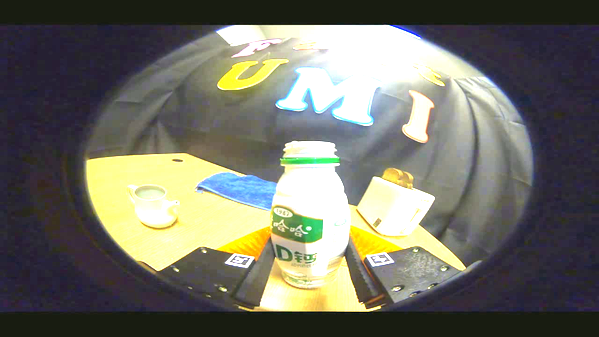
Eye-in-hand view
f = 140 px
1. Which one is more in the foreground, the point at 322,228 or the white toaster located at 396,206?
The point at 322,228.
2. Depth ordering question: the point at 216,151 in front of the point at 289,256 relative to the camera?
Nope.
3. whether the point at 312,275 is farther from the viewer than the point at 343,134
Nope.
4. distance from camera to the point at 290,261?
3.7 inches.
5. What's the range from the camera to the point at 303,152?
3.5 inches.
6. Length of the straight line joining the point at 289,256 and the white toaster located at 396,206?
11.3 inches.
